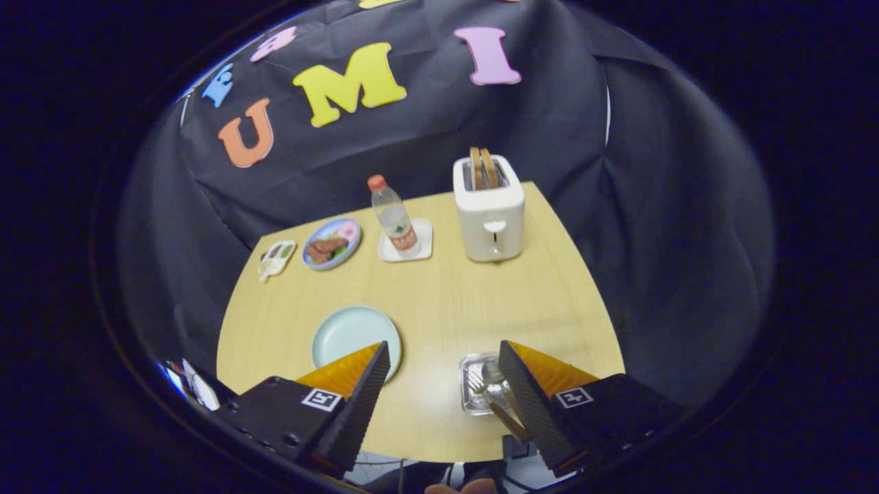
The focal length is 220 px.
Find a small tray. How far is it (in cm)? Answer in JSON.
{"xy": [276, 259], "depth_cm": 59.1}
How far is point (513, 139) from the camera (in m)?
0.63
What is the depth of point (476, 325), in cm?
37.5
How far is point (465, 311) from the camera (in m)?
0.40
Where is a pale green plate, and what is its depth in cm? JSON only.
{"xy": [347, 331], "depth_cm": 40.4}
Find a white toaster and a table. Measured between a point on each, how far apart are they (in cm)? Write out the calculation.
White toaster: at (488, 209), depth ≈ 35.1 cm
Table: at (439, 295), depth ≈ 43.8 cm
Offset across the image ≈ 19.7 cm
Depth offset = 43.8 − 35.1 = 8.7 cm
Total distance = √(offset across the image² + depth offset²) = √(19.7² + 8.7²) = 21.5 cm
